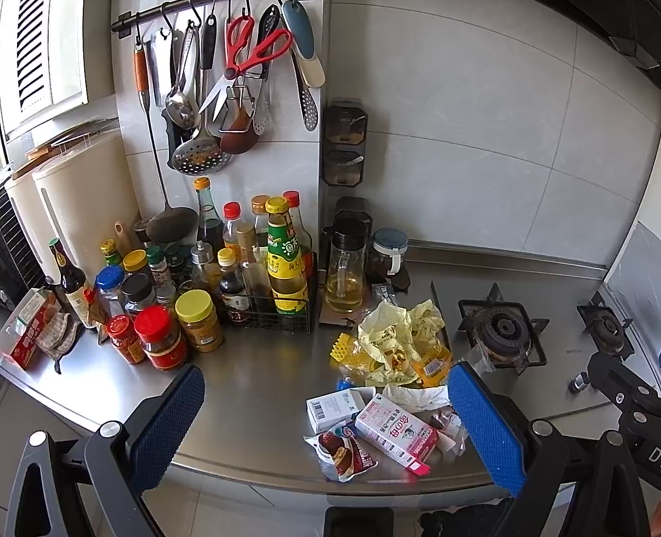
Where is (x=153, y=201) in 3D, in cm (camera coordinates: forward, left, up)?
(60.8, 41.9, 16.3)

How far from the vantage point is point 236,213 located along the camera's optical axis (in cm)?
51.3

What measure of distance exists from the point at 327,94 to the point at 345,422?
0.622 meters

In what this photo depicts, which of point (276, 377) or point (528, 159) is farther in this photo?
point (528, 159)

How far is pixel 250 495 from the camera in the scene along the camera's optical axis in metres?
0.684

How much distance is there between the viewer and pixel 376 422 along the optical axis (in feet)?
1.285

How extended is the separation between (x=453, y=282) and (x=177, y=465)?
733 mm

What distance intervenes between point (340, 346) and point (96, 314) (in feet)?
1.674

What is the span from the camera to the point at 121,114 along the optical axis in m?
0.471

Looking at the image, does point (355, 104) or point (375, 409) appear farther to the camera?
point (355, 104)

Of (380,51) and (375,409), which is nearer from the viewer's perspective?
(375,409)

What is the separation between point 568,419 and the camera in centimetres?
41.1

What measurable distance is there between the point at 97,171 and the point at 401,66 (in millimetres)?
681

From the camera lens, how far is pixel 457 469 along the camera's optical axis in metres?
0.372

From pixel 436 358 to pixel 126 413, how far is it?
58.4 cm

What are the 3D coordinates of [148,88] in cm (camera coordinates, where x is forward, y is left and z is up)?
(42.2, 34.9, 35.3)

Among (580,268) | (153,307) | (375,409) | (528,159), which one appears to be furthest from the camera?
(580,268)

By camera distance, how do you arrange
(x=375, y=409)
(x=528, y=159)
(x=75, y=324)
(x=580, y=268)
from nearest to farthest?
1. (x=375, y=409)
2. (x=75, y=324)
3. (x=528, y=159)
4. (x=580, y=268)

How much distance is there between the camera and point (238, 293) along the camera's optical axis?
548 mm

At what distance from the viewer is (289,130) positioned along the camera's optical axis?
0.509m

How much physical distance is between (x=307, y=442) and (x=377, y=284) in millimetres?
385

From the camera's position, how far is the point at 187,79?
40.3cm

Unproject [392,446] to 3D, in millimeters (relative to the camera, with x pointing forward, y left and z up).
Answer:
(371, -90, -256)
